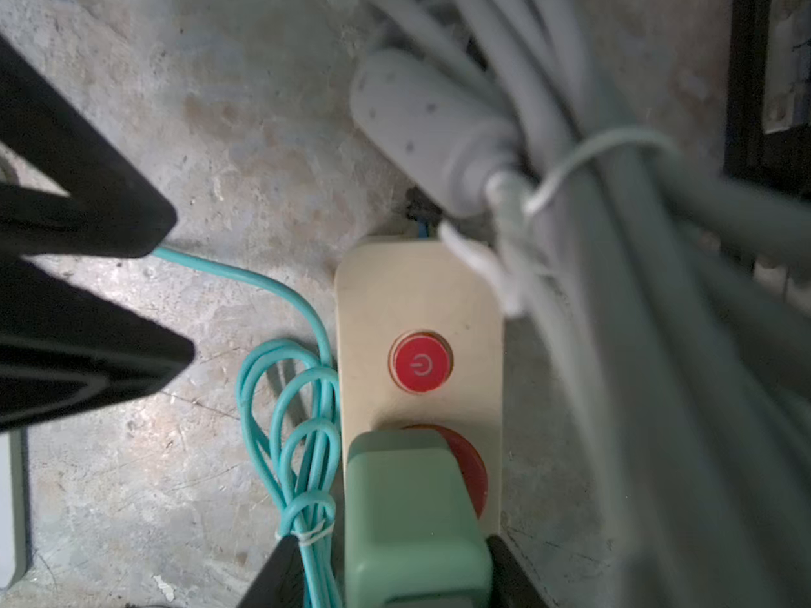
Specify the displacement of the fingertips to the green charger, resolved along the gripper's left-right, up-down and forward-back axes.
Right: 1 cm, up: 2 cm, back: 0 cm.

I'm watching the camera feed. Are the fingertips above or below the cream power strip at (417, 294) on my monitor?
Below.

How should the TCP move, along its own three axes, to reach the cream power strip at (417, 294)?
Right: 1 cm, up: 4 cm, forward: 5 cm.

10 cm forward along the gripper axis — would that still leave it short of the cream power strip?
No.

